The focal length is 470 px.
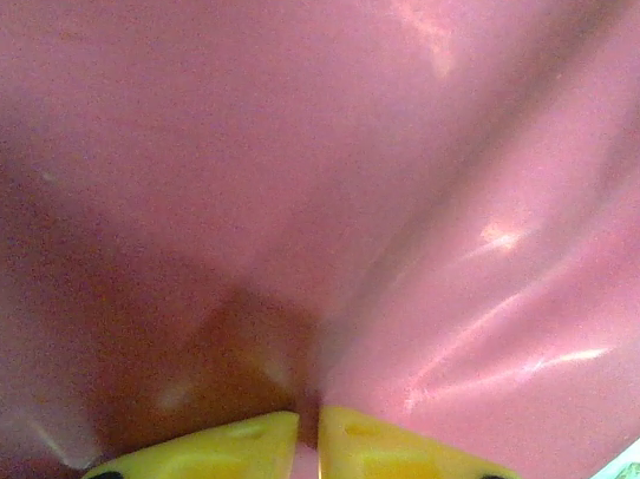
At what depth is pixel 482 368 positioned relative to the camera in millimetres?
111

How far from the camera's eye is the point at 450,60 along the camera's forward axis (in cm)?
7.3

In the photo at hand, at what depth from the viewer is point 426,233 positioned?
8.6 centimetres

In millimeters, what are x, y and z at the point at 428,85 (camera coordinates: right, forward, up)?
(16, 73, 23)

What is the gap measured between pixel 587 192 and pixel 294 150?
0.073 m

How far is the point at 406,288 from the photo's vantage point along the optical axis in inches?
3.54

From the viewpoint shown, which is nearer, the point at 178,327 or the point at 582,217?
the point at 178,327

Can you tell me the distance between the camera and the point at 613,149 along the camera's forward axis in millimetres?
102

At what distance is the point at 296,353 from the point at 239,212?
0.099ft

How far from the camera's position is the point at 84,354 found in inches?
2.43

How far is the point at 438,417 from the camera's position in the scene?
0.109m

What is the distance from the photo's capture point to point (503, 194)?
93 millimetres

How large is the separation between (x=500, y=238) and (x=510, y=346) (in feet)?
0.100

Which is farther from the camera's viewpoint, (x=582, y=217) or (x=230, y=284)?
(x=582, y=217)

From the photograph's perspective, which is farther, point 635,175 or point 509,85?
point 635,175

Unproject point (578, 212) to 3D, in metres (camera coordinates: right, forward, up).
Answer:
(0.057, 0.106, 0.006)

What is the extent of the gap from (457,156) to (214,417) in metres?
0.062

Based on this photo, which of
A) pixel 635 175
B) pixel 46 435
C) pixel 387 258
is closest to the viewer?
pixel 46 435

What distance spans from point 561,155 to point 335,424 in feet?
0.227

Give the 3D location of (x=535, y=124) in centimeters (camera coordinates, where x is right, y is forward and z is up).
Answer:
(4.0, 8.9, 2.1)

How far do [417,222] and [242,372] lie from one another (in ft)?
0.132

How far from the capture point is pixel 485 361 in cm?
11.1

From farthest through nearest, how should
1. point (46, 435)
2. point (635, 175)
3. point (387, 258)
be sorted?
1. point (635, 175)
2. point (387, 258)
3. point (46, 435)
